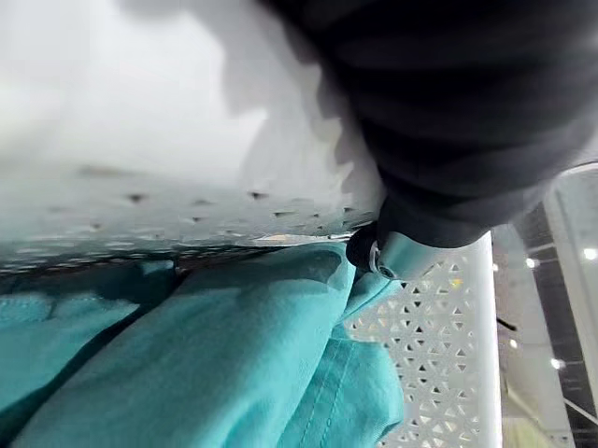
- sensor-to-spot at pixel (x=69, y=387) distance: 82 millimetres.
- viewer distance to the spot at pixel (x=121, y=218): 67 millimetres.
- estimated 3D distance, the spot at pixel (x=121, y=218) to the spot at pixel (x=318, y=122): 51 millimetres.
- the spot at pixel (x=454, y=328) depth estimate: 184 millimetres.
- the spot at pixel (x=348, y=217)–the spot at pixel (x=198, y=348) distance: 63 millimetres.
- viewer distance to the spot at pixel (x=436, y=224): 70 millimetres.
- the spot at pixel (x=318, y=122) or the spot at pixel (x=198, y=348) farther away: The spot at pixel (x=198, y=348).
